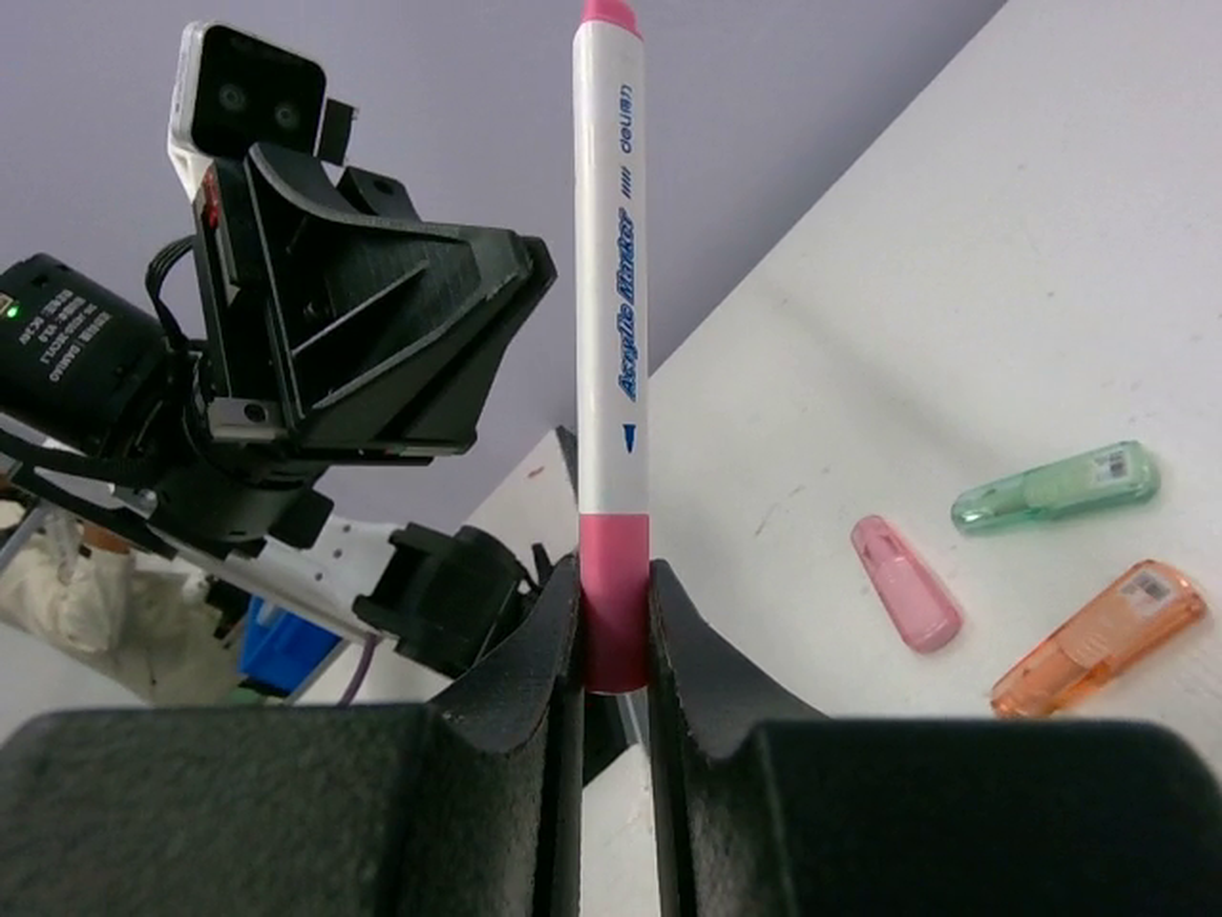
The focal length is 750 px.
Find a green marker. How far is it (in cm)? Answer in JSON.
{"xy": [1114, 476], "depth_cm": 30.9}
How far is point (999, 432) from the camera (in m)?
0.378
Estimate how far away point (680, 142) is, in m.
0.647
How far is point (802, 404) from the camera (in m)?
0.509
